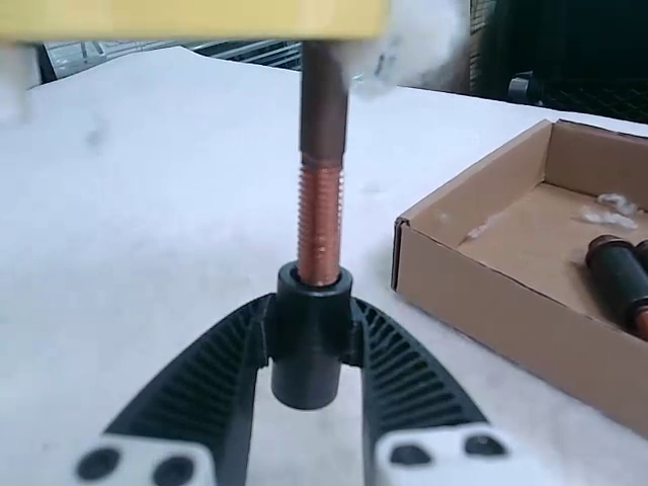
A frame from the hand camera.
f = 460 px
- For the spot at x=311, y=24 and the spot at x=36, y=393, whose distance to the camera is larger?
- The spot at x=36, y=393
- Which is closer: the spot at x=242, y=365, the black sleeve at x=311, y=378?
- The spot at x=242, y=365
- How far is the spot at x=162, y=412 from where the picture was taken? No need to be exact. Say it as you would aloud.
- Eight centimetres
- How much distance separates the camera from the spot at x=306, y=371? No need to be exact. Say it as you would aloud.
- Twelve centimetres
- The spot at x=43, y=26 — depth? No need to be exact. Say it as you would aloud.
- Six centimetres
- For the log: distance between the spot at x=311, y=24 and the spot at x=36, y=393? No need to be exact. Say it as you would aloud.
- Nineteen centimetres
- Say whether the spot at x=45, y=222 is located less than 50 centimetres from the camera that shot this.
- Yes
